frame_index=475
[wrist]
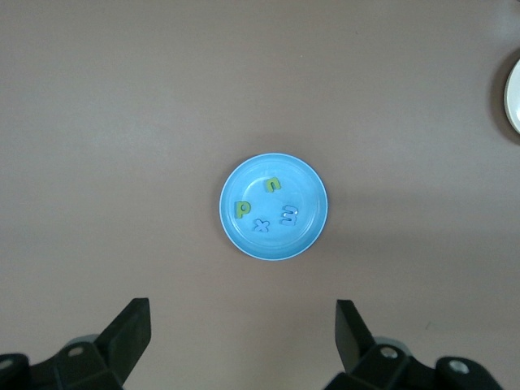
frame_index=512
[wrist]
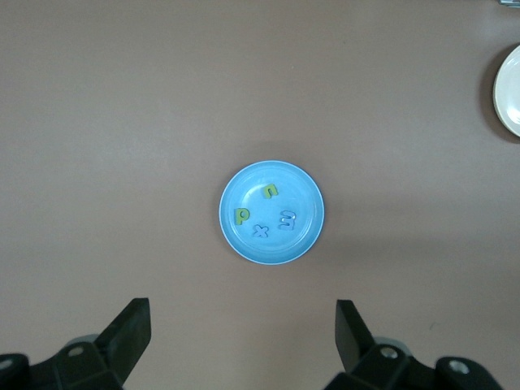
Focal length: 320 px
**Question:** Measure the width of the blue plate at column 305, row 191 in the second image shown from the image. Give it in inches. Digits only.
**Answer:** 7.9

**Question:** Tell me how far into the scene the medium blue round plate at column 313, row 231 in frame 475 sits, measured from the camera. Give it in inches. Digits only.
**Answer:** 23.4

